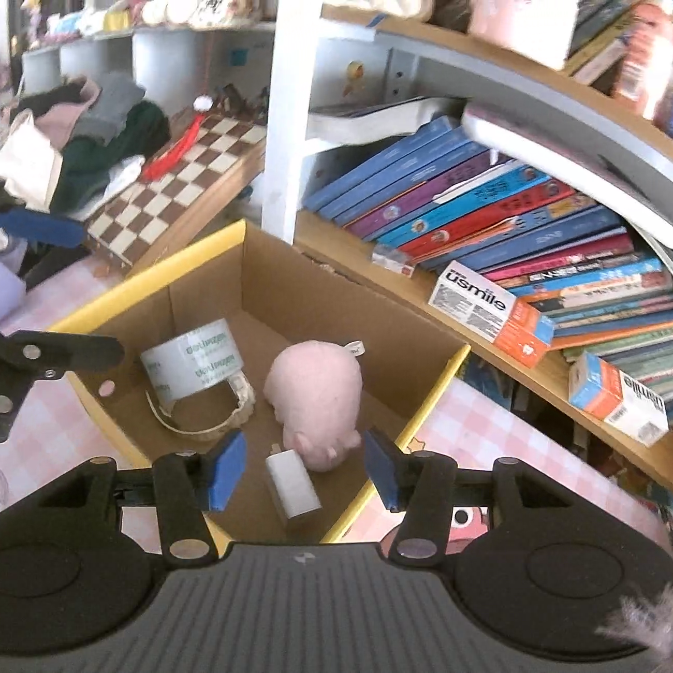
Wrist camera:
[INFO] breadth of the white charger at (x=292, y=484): 3.1 centimeters
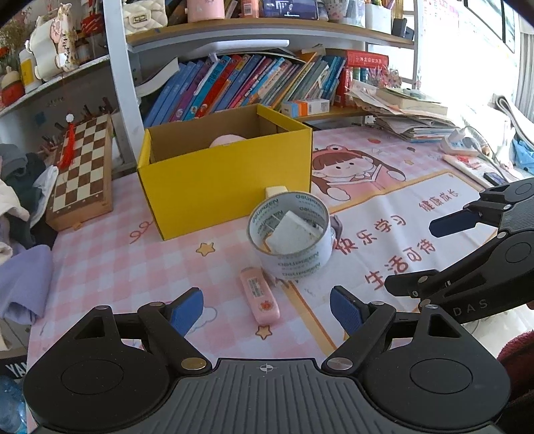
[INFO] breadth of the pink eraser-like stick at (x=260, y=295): 2.5 centimeters
